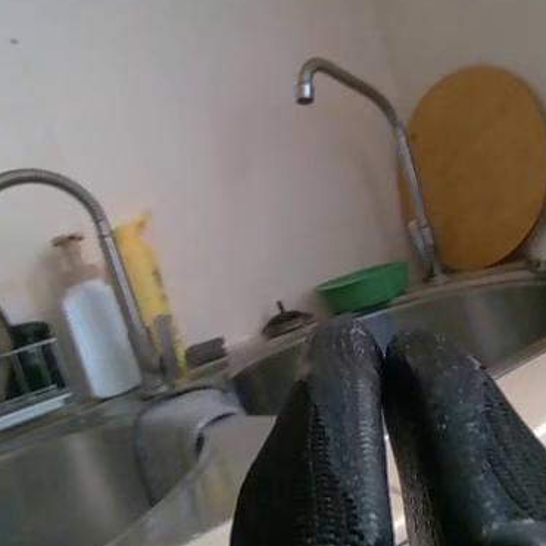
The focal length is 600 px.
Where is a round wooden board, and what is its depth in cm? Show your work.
Pixel: (479, 131)
Edges: (463, 70), (507, 254)
Apparent size = sqrt((507 - 463)^2 + (254 - 70)^2) = 189 px
Actual size ≈ 28.1 cm
Depth = focal length * actual size / apparent size = 600 * 28.1 / 189 = 89.2 cm
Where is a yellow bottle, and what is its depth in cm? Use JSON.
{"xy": [139, 256], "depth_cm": 73.2}
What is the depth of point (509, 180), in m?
0.820
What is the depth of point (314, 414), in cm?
6.9
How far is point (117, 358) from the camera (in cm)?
68.3
